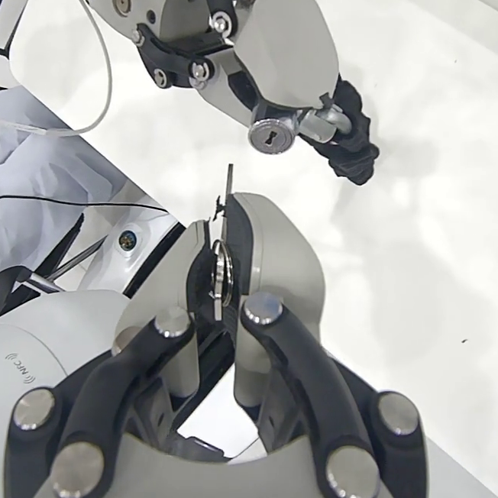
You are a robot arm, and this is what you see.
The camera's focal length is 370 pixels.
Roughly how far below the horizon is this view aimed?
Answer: about 67 deg
